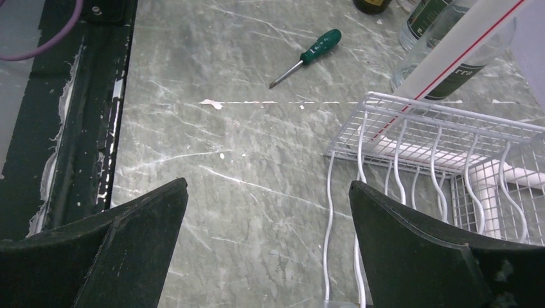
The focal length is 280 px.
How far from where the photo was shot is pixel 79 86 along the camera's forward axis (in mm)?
383

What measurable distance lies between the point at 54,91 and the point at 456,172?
0.57 meters

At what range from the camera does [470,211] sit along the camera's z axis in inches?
15.49

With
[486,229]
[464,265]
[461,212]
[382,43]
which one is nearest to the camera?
[464,265]

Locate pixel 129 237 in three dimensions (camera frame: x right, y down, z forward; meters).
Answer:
(-0.050, 0.029, 0.093)

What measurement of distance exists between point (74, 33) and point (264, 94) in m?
0.30

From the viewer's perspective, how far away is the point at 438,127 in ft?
0.96

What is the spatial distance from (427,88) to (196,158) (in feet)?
0.91

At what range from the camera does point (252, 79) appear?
433 mm

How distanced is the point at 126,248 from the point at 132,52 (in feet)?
1.36

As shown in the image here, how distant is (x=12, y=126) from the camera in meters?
0.35

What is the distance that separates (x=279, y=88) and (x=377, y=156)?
179 millimetres

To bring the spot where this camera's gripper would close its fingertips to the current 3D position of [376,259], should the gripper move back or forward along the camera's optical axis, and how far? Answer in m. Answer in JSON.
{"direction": "back", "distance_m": 0.041}

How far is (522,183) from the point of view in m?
0.41

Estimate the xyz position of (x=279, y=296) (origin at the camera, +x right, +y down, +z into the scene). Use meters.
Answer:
(0.002, 0.165, 0.320)

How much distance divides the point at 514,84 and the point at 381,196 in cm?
58.7

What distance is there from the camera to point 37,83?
0.37 metres

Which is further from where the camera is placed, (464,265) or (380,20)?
(380,20)

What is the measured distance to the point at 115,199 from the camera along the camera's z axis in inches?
13.18

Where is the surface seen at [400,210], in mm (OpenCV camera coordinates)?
(44, 21, 99)

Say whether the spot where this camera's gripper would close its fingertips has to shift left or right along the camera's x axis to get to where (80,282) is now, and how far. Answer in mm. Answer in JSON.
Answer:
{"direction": "left", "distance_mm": 45}

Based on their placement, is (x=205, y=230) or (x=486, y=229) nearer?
(x=205, y=230)

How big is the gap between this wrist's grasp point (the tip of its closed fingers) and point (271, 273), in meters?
0.22

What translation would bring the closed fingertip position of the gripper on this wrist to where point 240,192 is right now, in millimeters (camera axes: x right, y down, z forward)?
(-43, 32, 212)

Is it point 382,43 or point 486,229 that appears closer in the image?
point 486,229

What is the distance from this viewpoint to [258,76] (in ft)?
1.43

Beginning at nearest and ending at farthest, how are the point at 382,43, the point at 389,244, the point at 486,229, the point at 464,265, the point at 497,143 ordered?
the point at 464,265 → the point at 389,244 → the point at 497,143 → the point at 486,229 → the point at 382,43
